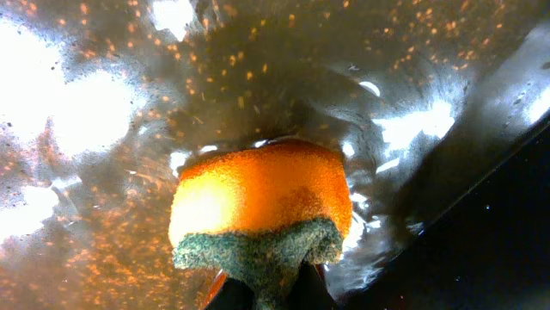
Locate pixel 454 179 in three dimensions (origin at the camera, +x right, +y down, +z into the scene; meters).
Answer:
(0.065, 0.009, 0.101)

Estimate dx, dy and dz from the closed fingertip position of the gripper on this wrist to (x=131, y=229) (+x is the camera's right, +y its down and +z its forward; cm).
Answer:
(-5.0, -0.8, 0.2)

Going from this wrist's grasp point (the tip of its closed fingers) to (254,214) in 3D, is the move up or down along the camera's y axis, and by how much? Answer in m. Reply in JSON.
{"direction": "up", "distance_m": 0.019}

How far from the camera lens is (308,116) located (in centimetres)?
8.3

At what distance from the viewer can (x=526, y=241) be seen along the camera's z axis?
0.086 meters

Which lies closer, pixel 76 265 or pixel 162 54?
pixel 162 54

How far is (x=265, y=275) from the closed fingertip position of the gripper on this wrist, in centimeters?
3.0

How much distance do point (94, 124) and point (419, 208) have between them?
0.375ft

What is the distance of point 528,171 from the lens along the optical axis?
9.2cm

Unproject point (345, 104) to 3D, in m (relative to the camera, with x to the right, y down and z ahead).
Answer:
(0.020, -0.015, 0.082)

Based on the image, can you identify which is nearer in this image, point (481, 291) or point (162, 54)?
point (162, 54)

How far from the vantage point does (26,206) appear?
88 mm

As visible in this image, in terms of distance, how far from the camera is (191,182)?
84mm

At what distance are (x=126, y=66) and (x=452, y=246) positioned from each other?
12.2 cm

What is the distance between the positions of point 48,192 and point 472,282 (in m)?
0.142

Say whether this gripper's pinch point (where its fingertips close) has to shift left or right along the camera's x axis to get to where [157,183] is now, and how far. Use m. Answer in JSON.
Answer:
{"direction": "left", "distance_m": 0.037}

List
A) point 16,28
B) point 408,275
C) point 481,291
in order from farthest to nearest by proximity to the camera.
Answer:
point 408,275 → point 481,291 → point 16,28

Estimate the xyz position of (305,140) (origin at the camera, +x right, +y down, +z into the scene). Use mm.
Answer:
(9, -5, 87)

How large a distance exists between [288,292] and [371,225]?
0.057 metres

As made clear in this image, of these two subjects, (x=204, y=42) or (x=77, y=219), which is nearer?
(x=204, y=42)

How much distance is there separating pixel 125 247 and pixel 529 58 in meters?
0.145

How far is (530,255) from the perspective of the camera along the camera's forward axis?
8.5 centimetres

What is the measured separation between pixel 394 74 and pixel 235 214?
0.058 meters

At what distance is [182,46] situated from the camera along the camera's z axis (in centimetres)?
6.9

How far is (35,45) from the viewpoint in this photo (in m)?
0.065

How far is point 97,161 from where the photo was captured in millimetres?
83

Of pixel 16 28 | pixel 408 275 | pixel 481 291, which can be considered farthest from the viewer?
pixel 408 275
